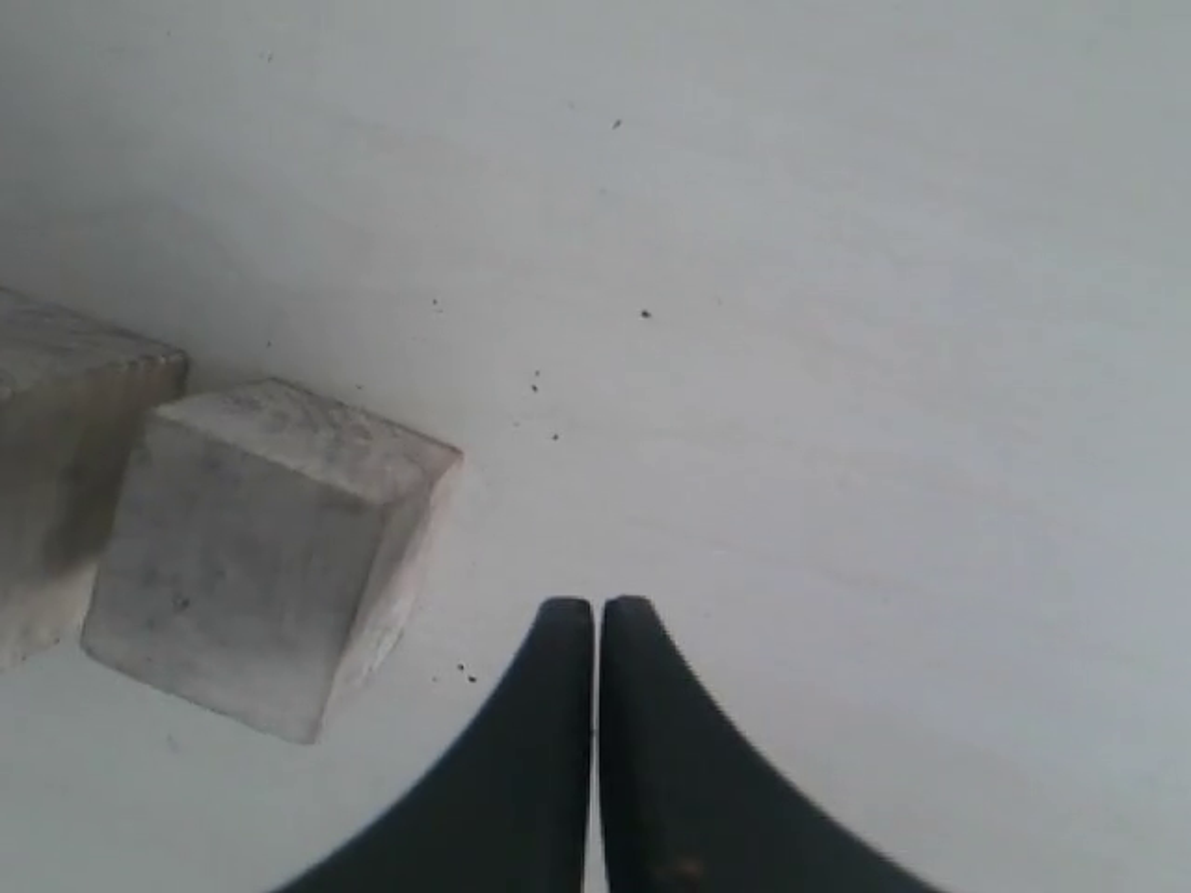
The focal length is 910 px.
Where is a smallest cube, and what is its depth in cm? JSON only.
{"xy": [257, 586], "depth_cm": 13.2}
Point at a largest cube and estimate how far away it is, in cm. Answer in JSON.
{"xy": [80, 380], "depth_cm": 14.4}
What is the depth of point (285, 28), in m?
0.159
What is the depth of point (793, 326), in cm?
15.6
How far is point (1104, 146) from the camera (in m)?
0.144
